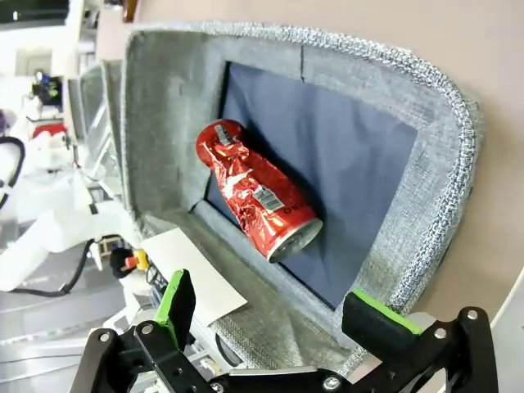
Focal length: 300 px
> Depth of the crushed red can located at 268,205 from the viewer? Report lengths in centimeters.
21.7cm
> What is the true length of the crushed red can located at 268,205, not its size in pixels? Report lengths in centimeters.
13.0cm
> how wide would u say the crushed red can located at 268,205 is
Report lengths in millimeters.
49mm
